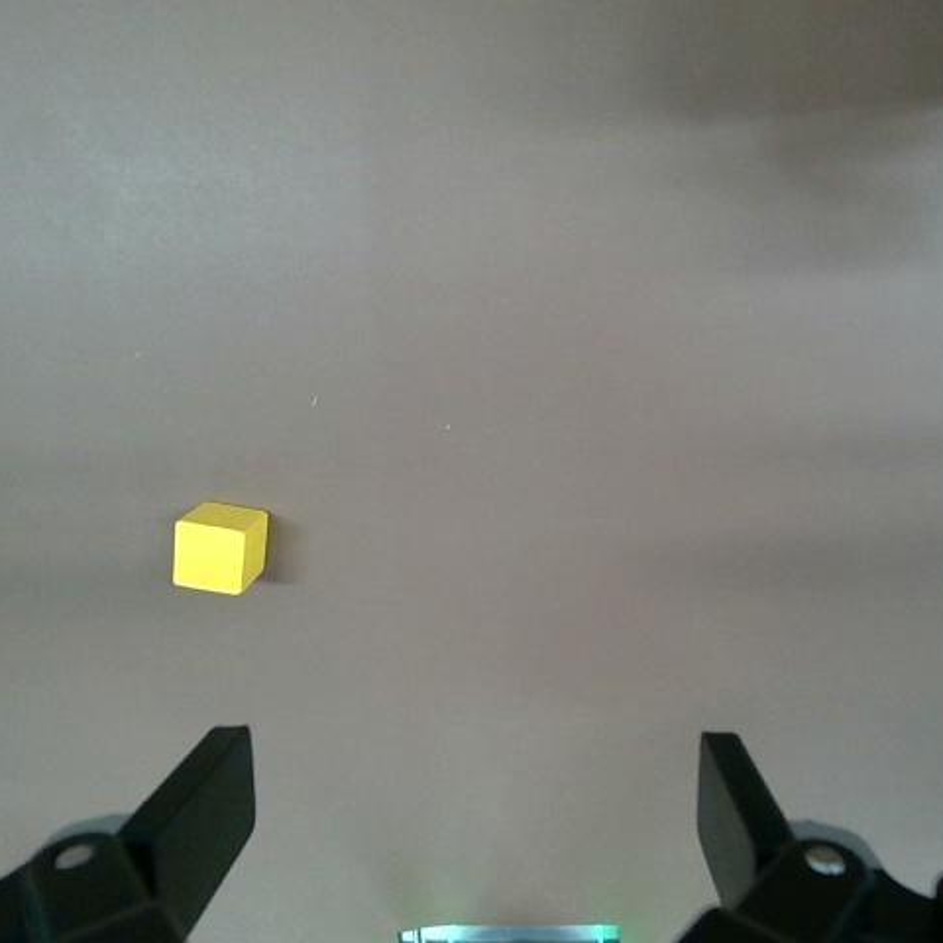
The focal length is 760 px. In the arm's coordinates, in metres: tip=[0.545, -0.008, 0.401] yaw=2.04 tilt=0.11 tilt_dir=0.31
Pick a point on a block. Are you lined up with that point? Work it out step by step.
Block: pixel (221, 551)
Going straight down, the gripper lands at: (522, 432)
Error right in the picture ≈ -0.211 m
Error up in the picture ≈ -0.072 m
Picture right, in the arm's axes = (cos(yaw), sin(yaw)) = (cos(2.04), sin(2.04)) = (-0.452, 0.892)
Picture up, in the arm's axes = (-sin(yaw), cos(yaw)) = (-0.892, -0.452)
Move = error right × picture right + error up × picture up = -0.211 × (-0.452, 0.892) + (-0.072) × (-0.892, -0.452) = (0.160, -0.156) m
Target = tip + move = (0.545, -0.008) + (0.160, -0.156) = (0.705, -0.164) m
Length of the move = √(0.160² + (-0.156)²) = 0.223 m
Lined up (within 0.02 m)? 0.223 ≥ 0.02, so no
